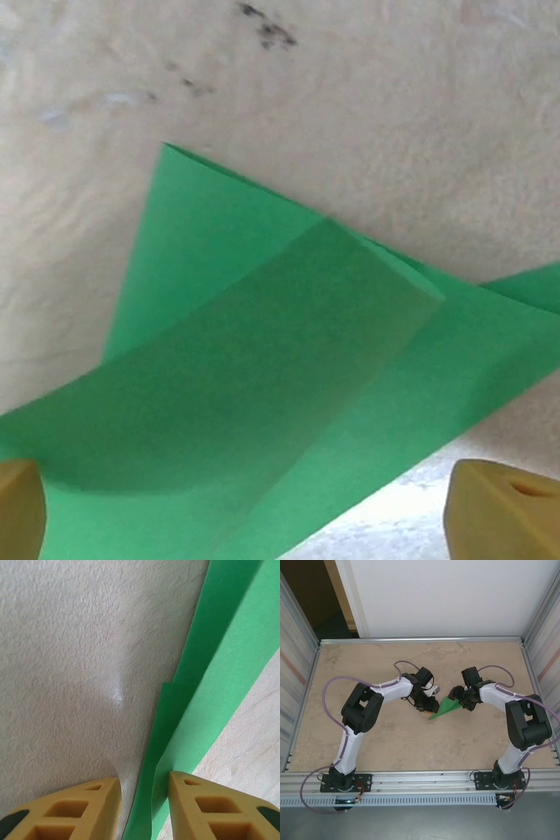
What is the two-direction offset between the gripper axis and the paper at pixel <259, 356>? (Unit: m)
Answer:
right 0.003, up 0.011
how far ahead of the gripper tips is the paper at pixel <259, 356> along its axis
(Unit: m) Leave out the unit.
Answer:
0.021
